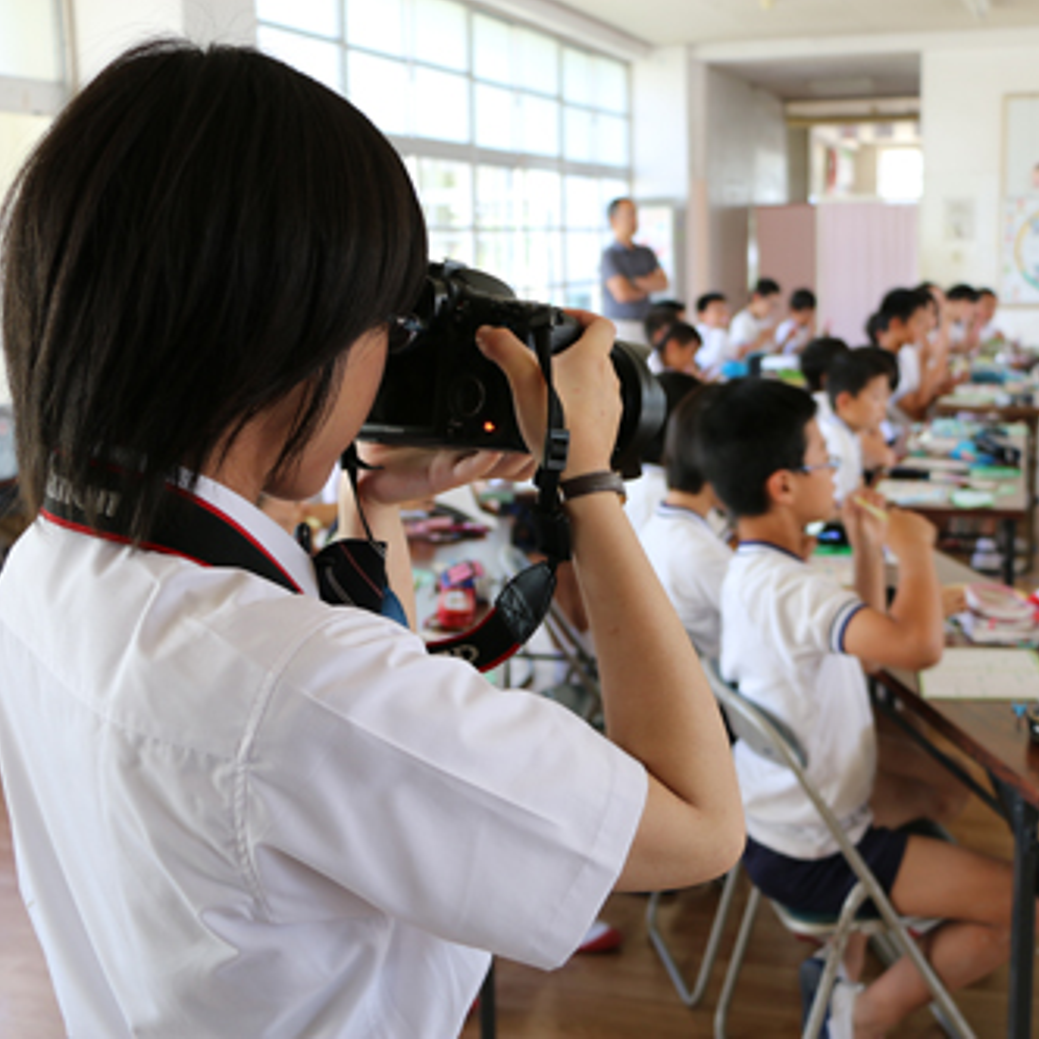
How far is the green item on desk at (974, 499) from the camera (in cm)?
381.9
